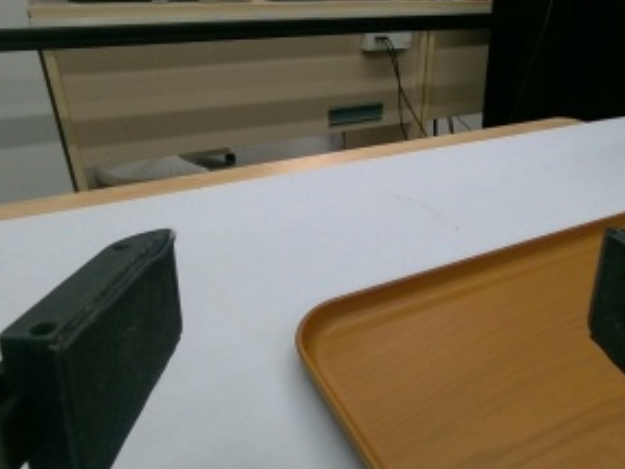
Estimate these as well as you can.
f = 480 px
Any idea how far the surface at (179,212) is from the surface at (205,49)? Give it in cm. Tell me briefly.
Somewhere around 106.6 centimeters.

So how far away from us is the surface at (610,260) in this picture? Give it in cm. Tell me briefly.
That's 8.9 centimeters.

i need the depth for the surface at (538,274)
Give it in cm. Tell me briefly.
That's 29.3 centimeters.

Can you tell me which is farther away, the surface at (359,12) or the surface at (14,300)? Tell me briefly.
I'd go with the surface at (359,12).

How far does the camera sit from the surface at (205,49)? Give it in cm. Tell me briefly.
132.1 centimeters.

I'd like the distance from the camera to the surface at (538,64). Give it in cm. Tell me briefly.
The depth is 133.8 centimeters.

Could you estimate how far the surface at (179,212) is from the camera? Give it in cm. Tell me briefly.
About 39.5 centimeters.

